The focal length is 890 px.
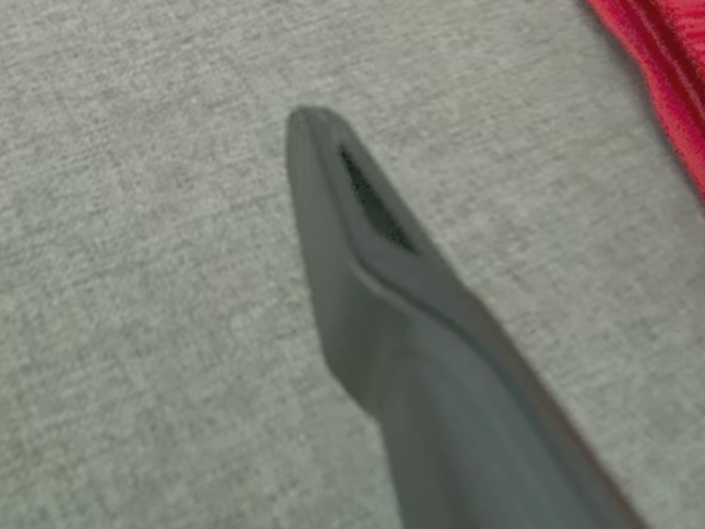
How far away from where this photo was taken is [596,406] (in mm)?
140

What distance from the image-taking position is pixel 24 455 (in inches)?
4.40

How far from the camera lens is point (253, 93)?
0.495ft

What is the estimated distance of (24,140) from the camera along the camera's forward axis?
13.4 cm

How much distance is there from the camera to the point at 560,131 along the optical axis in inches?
6.49

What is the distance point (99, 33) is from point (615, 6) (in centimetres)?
9.7

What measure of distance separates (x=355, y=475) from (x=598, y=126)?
3.07 inches

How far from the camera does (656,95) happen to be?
0.171 meters

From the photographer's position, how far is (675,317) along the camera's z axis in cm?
15.2

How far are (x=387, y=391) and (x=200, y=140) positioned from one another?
2.74 inches

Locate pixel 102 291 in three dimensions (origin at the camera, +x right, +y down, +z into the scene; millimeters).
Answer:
(-34, 4, 125)

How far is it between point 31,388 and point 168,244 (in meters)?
0.029

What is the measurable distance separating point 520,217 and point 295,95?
40 millimetres

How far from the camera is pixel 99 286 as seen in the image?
12.5 cm

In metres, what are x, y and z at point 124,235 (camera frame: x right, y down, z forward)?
(-0.032, -0.004, 0.131)

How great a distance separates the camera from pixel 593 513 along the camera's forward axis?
7.2 centimetres

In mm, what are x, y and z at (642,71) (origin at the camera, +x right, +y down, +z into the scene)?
(50, -35, 174)
